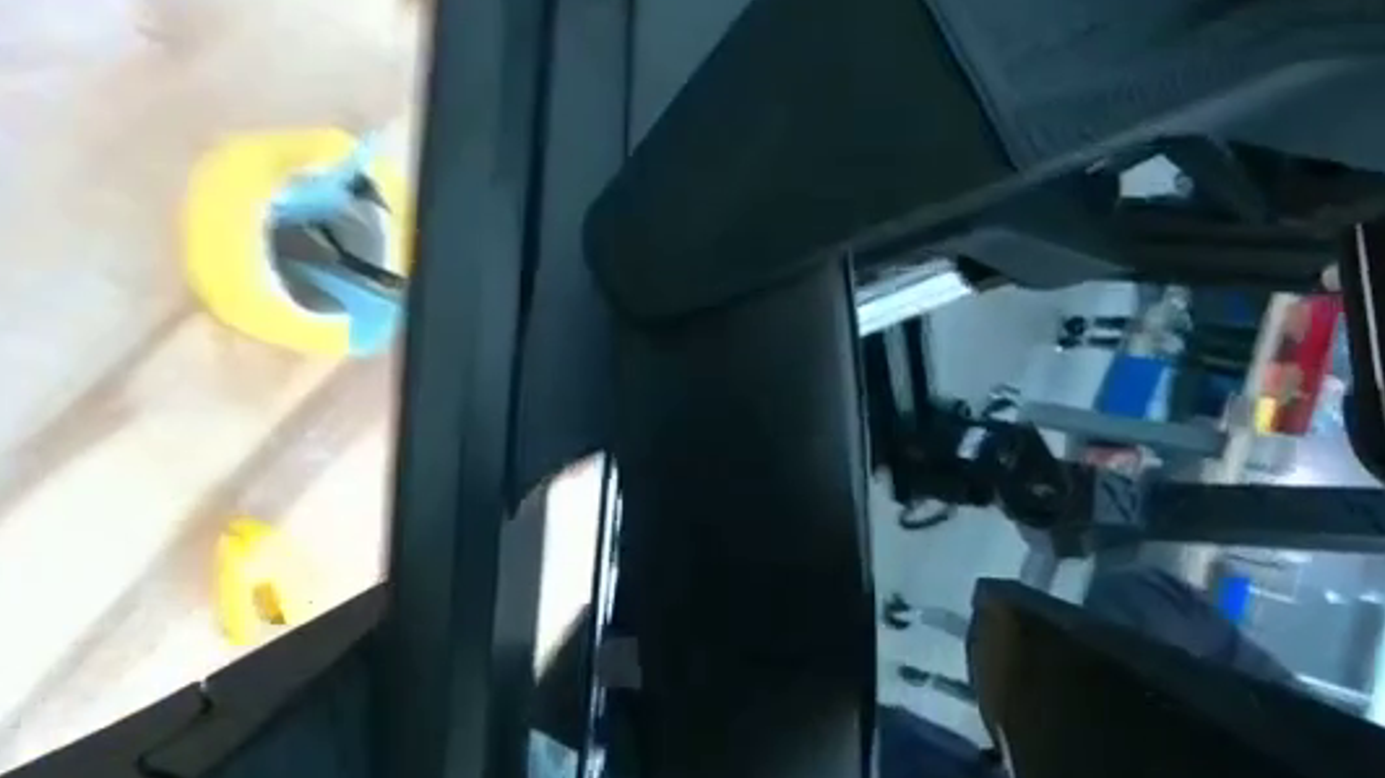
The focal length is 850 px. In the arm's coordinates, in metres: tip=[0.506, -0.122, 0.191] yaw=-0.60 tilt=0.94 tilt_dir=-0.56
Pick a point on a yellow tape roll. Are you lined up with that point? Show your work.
Yellow tape roll: at (248, 170)
Spot straight below the gripper: (65, 401)
Gap right in the picture ≈ 0.045 m
Gap up in the picture ≈ 0.056 m
Picture right, in the arm's axes = (cos(yaw), sin(yaw)) = (cos(-0.60), sin(-0.60)) = (0.825, -0.565)
Picture up, in the arm's axes = (-sin(yaw), cos(yaw)) = (0.565, 0.825)
Move = gap right × picture right + gap up × picture up = 0.045 × (0.825, -0.565) + 0.056 × (0.565, 0.825) = (0.069, 0.021) m
Target = tip + move = (0.506, -0.122) + (0.069, 0.021) = (0.575, -0.101) m
Distance to move = √(0.069² + 0.021²) = 0.072 m
Lined up (within 0.02 m)? 0.072 ≥ 0.02, so no
